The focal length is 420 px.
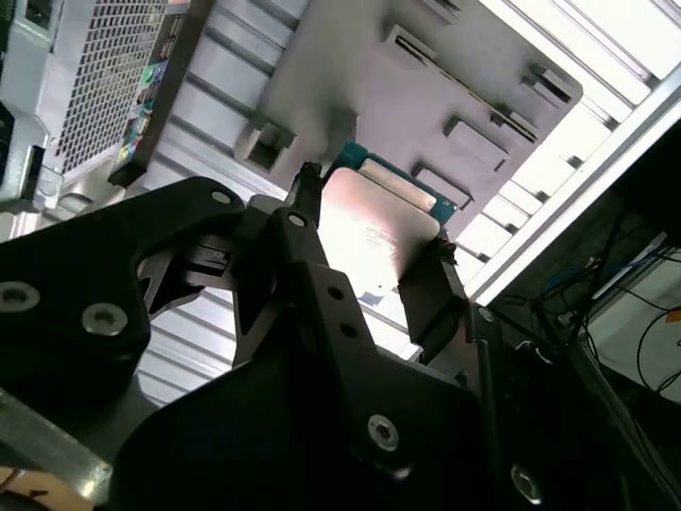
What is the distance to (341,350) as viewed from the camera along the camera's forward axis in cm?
7.3

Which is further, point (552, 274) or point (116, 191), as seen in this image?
point (552, 274)

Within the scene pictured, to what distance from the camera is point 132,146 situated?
34.8 cm

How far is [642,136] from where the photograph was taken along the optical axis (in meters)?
0.355

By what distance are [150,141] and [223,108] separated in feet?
0.224

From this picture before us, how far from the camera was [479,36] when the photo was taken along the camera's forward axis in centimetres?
31.6

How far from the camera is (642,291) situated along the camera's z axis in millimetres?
1264

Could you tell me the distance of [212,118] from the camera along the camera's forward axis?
363 millimetres

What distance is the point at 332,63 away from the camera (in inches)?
13.03

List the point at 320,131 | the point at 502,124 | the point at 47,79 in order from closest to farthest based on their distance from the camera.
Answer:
the point at 47,79, the point at 502,124, the point at 320,131

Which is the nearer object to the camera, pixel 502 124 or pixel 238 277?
pixel 238 277

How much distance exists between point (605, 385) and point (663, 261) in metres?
0.405

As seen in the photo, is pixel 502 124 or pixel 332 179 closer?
pixel 332 179

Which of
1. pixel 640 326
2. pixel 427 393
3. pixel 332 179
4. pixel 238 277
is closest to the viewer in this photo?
pixel 427 393

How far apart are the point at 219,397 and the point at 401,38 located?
0.975 feet

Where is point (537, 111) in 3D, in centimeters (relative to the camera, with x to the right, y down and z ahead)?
(16.3, -11.6, 34.2)

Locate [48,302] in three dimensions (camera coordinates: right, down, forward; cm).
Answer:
(-4.3, 0.7, 6.2)

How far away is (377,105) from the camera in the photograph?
0.346 metres

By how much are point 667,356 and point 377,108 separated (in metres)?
1.572

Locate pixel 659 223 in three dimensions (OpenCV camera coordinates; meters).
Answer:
(0.832, -0.079, 1.083)

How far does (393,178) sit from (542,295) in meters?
1.369

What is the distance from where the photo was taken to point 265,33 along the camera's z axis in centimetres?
32.7

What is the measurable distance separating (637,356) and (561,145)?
1.397 metres
